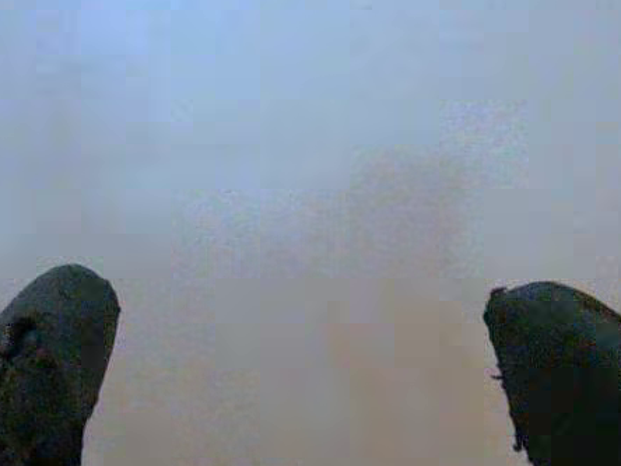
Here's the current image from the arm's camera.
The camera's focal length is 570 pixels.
Q: Looking at this photo, what's the depth of the surface at 390,123? (Unit: mm) No need to be exact. Answer in JSON.
A: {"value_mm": 239}
Q: The surface at 390,123 from the surface at 168,168, distance? (Unit: mm) No need to be exact. Answer in JSON.
A: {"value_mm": 109}
Q: How far off is the surface at 168,168 from whoever took this picture? (Unit: mm) No need to be exact. Answer in JSON.
A: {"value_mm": 274}
Q: How far is the surface at 106,55 from where the picture was taken? (Unit: mm) No need to be exact. Answer in JSON.
A: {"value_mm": 241}
Q: Is the surface at 95,102 more in the foreground than the surface at 509,45? Answer in JSON.
A: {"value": false}
Q: How far into the scene is the surface at 350,108, counting from the camera? (Unit: mm) No need to be exact. Answer in JSON.
A: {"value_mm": 238}
Q: Tell me how far into the scene the surface at 24,381 sits, measured from the camera. (Unit: mm) No need to be exact. Answer in JSON.
A: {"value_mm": 66}
Q: The surface at 95,102 and the surface at 509,45: distance? (Unit: mm) No need to be exact. Answer in JSON.
A: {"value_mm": 176}
